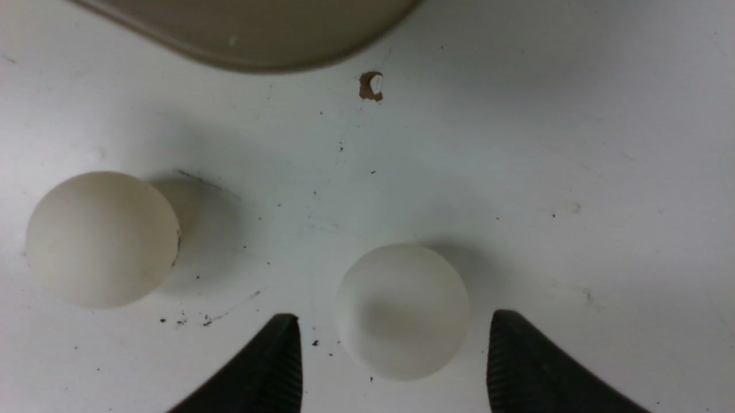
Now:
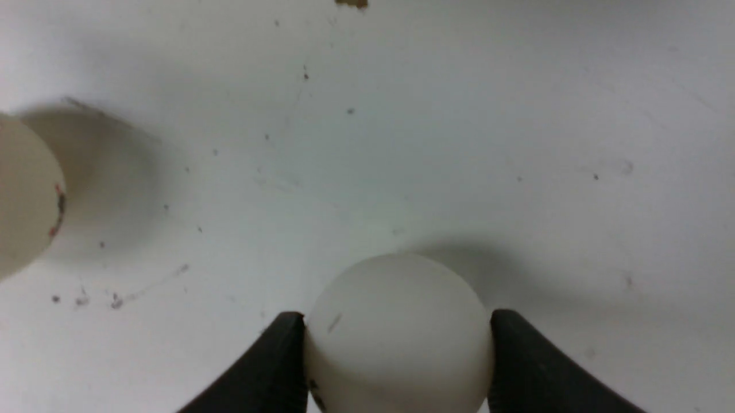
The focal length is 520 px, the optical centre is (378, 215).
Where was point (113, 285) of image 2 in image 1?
[205, 308]
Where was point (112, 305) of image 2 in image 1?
[204, 324]
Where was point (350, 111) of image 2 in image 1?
[372, 172]
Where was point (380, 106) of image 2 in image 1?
[396, 167]
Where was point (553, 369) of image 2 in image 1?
on the gripper
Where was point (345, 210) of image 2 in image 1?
[374, 244]
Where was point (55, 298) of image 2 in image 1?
[162, 320]
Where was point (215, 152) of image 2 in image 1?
[278, 206]
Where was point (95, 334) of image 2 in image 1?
[190, 345]
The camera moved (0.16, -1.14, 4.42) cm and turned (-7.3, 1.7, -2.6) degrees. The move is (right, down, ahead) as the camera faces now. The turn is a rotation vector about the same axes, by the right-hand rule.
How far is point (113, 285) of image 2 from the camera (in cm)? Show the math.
Same point in image 1: (205, 308)
Lens distortion: small
Without the rotation = (205, 308) rotated by (7.3, -1.7, 2.6) degrees = (188, 233)
Disparity in x = 188 − 113 = 75 px
Pixels from centre = 188 − 378 = -190 px
Depth = (focal length × move right − pixels from centre × move ahead) ÷ disparity = (520 × 0.16 − (-190) × 4.42) ÷ 75 = (83.2 − (-839.8)) ÷ 75 = 923 ÷ 75 = 12.3 cm
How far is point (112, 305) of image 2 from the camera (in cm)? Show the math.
Same point in image 1: (204, 324)
Lens distortion: small
Without the rotation = (204, 324) rotated by (7.3, -1.7, 2.6) degrees = (187, 249)
Disparity in x = 187 − 112 = 75 px
Pixels from centre = 187 − 378 = -191 px
Depth = (focal length × move right − pixels from centre × move ahead) ÷ disparity = (520 × 0.16 − (-191) × 4.42) ÷ 75 = (83.2 − (-844.22)) ÷ 75 = 927.42 ÷ 75 = 12.4 cm
